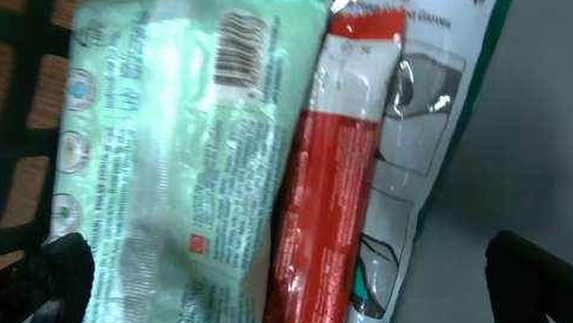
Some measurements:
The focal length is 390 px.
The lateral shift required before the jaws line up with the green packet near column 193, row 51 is 27 millimetres to the left.
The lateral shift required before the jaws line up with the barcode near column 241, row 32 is 14 millimetres to the left.
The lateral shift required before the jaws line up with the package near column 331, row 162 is 13 millimetres to the right.
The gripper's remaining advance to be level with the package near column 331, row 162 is 26 millimetres.
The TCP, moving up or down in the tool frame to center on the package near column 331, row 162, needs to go 10 millimetres up.
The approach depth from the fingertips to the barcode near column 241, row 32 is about 40 millimetres.
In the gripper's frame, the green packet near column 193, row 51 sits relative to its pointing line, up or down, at 40 millimetres up.
